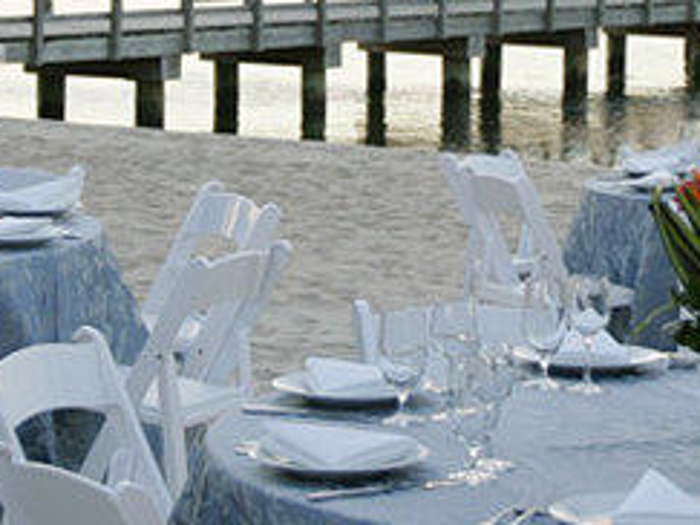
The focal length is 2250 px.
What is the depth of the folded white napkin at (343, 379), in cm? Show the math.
Edge pixels: (300, 384), (398, 388)
True size ≈ 17.9 cm
Apparent size = √((398 − 300)² + (388 − 384)²) = 98 px
Depth = focal length × true size ÷ apparent size = 2250 × 17.9 ÷ 98 = 411.0 cm
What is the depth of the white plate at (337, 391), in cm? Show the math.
Edge pixels: (273, 385), (399, 392)
True size ≈ 22.8 cm
Apparent size = √((399 − 273)² + (392 − 385)²) = 126 px
Depth = focal length × true size ÷ apparent size = 2250 × 22.8 ÷ 126 = 407.1 cm
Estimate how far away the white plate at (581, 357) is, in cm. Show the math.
Edge pixels: (513, 354), (668, 362)
True size ≈ 30.7 cm
Apparent size = √((668 − 513)² + (362 − 354)²) = 155 px
Depth = focal length × true size ÷ apparent size = 2250 × 30.7 ÷ 155 = 445.6 cm
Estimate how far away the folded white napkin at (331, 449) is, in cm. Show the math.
Edge pixels: (259, 447), (421, 461)
True size ≈ 26.7 cm
Apparent size = √((421 − 259)² + (461 − 447)²) = 163 px
Depth = focal length × true size ÷ apparent size = 2250 × 26.7 ÷ 163 = 368.6 cm
